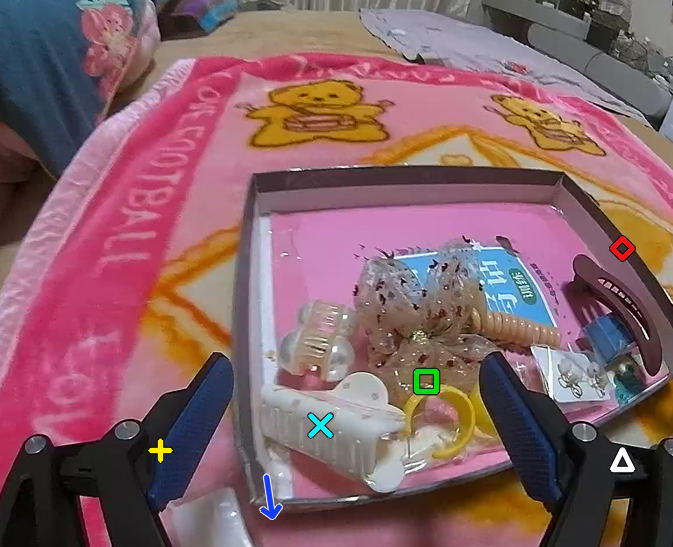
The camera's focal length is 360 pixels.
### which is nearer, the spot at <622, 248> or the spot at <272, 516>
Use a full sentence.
Weighing the spot at <622, 248> against the spot at <272, 516> for camera distance, the nearer is the spot at <272, 516>.

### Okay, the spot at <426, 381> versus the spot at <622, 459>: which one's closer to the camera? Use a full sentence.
Weighing the spot at <426, 381> against the spot at <622, 459> for camera distance, the nearer is the spot at <622, 459>.

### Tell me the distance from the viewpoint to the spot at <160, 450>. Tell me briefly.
The depth at the spot at <160, 450> is 6.6 centimeters.

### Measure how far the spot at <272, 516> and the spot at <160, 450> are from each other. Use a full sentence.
The vector from the spot at <272, 516> to the spot at <160, 450> has a length of 10.5 centimeters.

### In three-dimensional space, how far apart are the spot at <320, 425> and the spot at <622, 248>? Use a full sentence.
As the crow flies, the spot at <320, 425> to the spot at <622, 248> is 28.7 centimeters.

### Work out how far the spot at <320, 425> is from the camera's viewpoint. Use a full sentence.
The distance from the camera to the spot at <320, 425> comes out to 13.5 centimeters.

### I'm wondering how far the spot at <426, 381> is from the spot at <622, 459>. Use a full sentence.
Taking depth into account, the spot at <622, 459> and the spot at <426, 381> are 11.3 centimeters apart.

